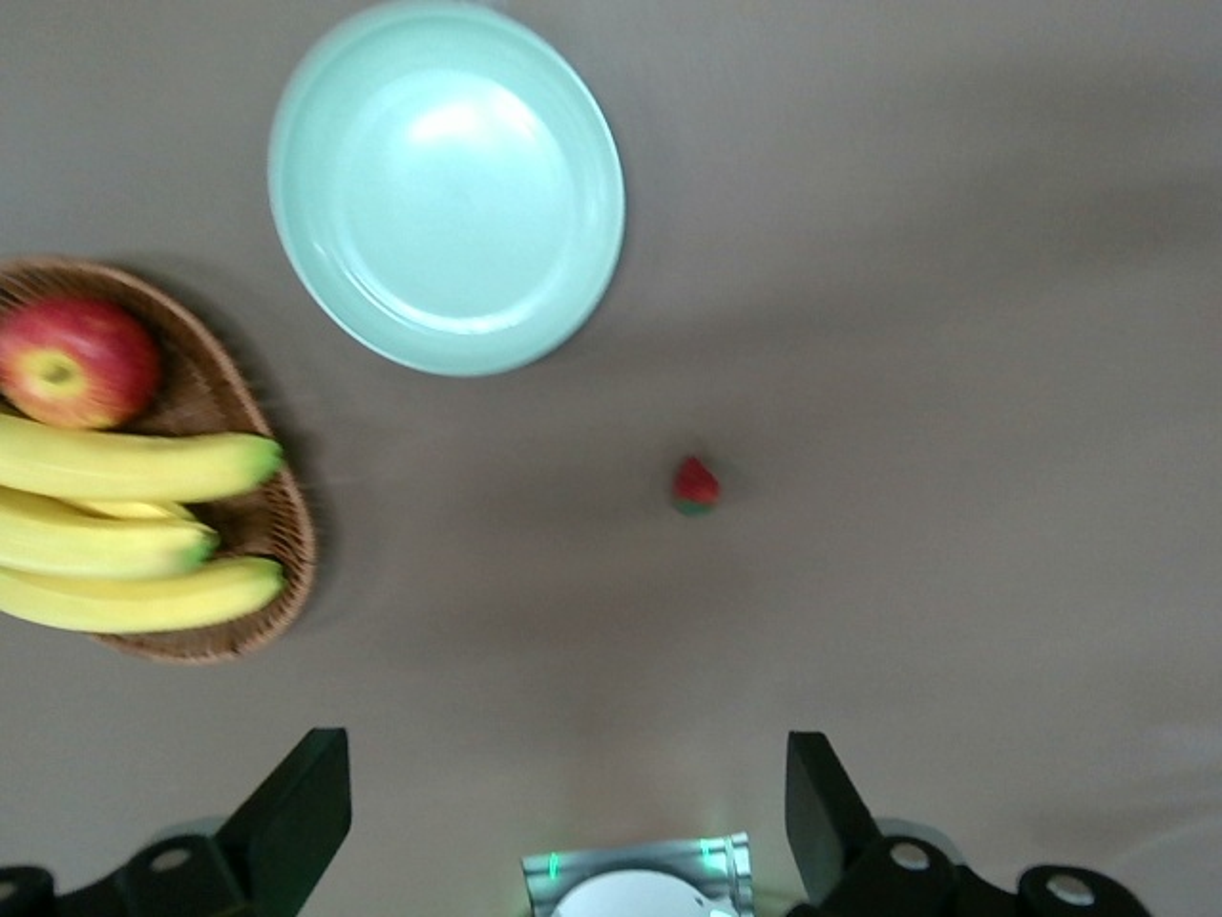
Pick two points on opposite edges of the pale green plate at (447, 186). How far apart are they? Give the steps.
Real size ≈ 19.8 cm
Opposite edges: (268, 188), (623, 188)
Size in pixels = 623 - 268 = 355 px
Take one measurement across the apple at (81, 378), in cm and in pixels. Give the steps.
Real size ≈ 7.3 cm
Opposite edges: (81, 297), (81, 426)
Size in pixels = 426 - 297 = 129 px
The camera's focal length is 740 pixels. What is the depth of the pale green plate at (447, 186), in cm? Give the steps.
Depth = focal length · real size / size in pixels = 740 · 19.8 / 355 = 41.3 cm
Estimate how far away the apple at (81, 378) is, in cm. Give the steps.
Depth = focal length · real size / size in pixels = 740 · 7.3 / 129 = 41.9 cm
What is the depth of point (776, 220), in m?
0.441
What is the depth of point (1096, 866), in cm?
63.6
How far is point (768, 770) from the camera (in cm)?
60.0
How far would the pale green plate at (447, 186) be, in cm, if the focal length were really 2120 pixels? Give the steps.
Depth = focal length · real size / size in pixels = 2120 · 19.8 / 355 = 118.2 cm
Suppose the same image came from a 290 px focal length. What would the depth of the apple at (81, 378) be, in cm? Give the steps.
Depth = focal length · real size / size in pixels = 290 · 7.3 / 129 = 16.4 cm
